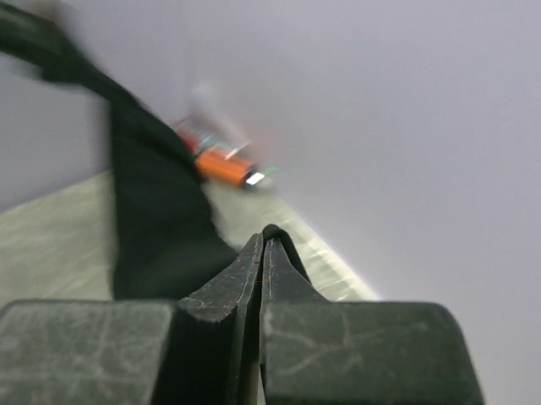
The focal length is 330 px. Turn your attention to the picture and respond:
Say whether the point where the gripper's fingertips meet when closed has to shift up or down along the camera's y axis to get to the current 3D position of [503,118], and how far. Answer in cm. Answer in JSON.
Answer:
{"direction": "up", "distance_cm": 9.8}

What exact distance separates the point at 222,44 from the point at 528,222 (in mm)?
596

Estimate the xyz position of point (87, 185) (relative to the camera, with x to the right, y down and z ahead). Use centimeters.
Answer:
(-42.3, -3.5, 73.6)

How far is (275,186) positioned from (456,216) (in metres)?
0.418

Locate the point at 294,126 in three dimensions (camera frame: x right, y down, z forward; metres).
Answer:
(0.032, -0.134, 0.603)

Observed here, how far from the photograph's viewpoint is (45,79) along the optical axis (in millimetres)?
425

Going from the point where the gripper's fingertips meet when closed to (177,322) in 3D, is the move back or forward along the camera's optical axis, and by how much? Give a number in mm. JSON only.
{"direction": "back", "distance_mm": 114}

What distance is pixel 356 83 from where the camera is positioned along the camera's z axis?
44.5cm

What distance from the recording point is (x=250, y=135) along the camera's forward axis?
0.751 metres

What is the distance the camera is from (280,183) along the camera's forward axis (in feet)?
2.419

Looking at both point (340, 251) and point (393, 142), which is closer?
point (393, 142)

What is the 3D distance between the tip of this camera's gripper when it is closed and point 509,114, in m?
0.297

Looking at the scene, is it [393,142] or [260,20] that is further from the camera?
[260,20]

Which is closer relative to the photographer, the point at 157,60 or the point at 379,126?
the point at 379,126

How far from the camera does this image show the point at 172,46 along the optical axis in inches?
28.19

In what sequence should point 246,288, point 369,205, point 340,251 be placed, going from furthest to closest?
point 340,251 → point 369,205 → point 246,288

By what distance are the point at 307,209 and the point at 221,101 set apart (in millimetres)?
331

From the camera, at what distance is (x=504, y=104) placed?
31.3 centimetres

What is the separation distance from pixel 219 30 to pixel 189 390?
716 millimetres

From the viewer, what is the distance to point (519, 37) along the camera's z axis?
0.282 m

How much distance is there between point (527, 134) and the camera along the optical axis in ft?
1.012

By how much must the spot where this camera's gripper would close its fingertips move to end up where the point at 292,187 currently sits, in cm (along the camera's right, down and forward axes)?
(3.7, -4.6, 55.9)

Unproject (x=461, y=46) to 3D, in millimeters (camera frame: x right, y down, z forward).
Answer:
(179, -150, 321)

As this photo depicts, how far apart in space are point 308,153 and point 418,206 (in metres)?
0.226

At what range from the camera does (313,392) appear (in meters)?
0.029

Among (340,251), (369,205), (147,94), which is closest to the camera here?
(369,205)

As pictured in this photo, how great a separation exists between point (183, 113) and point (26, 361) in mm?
875
